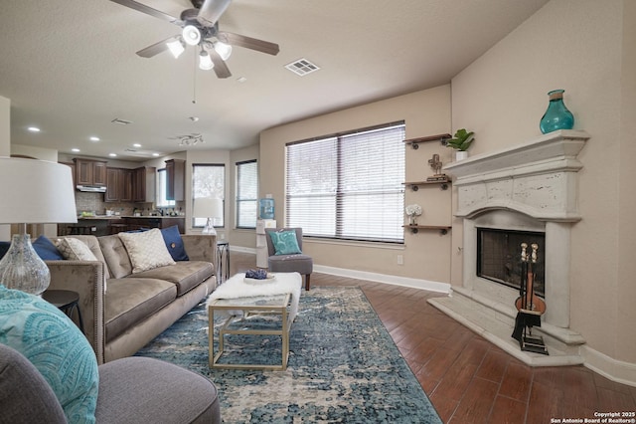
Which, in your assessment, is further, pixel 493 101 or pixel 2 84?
pixel 2 84

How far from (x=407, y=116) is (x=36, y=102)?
18.1ft

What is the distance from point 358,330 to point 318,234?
2700mm

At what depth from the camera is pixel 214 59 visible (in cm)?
244

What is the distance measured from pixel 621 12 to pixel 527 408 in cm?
253

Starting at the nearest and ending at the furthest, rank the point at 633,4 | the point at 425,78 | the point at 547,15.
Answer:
the point at 633,4 < the point at 547,15 < the point at 425,78

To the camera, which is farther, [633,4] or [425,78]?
[425,78]

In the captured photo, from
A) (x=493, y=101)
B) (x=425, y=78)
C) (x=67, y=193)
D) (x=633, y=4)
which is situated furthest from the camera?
(x=425, y=78)

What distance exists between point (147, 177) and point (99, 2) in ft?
23.6

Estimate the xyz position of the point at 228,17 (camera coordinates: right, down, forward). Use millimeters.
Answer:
(-781, -1687, 2434)

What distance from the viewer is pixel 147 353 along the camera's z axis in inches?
81.0

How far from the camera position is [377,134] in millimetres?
4355

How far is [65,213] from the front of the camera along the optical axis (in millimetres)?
1408

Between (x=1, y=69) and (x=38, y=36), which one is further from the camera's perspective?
(x=1, y=69)

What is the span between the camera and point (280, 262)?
363 cm

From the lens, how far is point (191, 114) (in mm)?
4910

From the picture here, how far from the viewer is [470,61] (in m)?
3.18

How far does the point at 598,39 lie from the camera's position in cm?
195

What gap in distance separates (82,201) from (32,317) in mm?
9623

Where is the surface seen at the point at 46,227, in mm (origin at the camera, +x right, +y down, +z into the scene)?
(-6866, 389, 7078)

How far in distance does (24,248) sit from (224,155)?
6.52m

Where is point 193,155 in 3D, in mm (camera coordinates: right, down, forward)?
(-3410, -1535, 7660)

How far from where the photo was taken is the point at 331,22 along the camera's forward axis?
2.53 m
